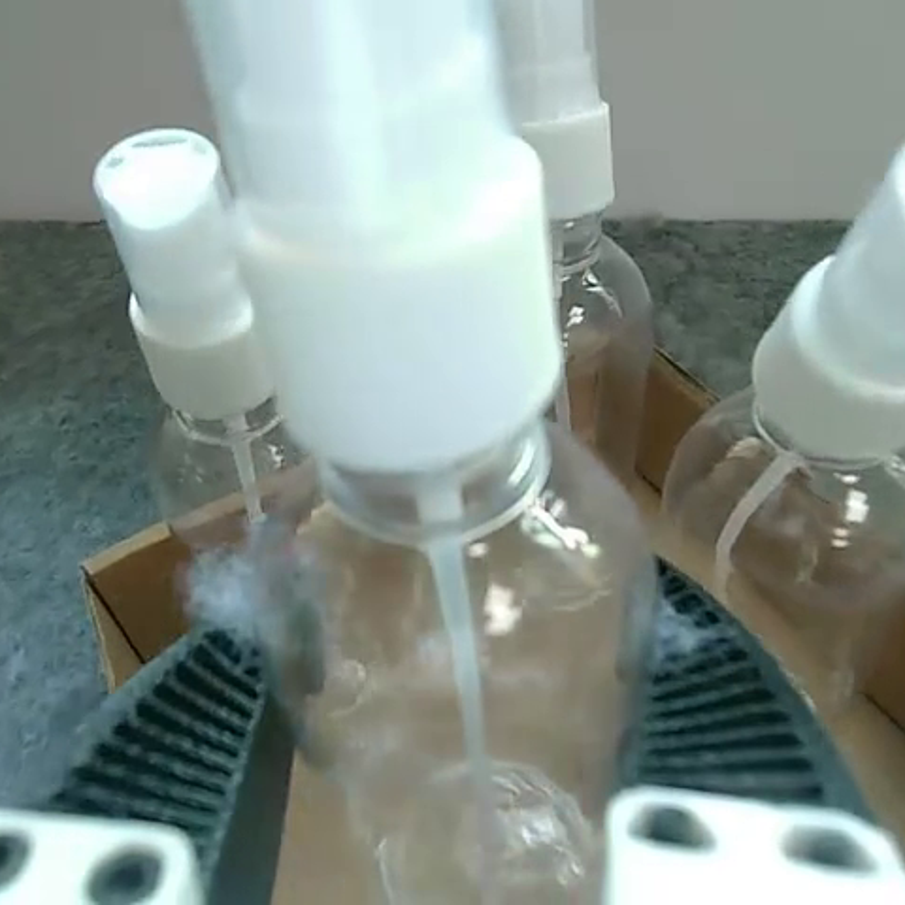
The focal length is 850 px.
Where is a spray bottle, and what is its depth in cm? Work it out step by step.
Location: (223, 442)
Opposite edges: (135, 136), (232, 493)
Size in the image = √((232 − 135)² + (493 − 136)²) = 370 px
Actual size ≈ 6.2 cm
Depth = focal length × actual size / size in the image = 850 × 6.2 / 370 = 14.2 cm
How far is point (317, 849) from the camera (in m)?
0.19
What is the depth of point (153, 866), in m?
0.07
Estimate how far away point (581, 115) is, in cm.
14.7
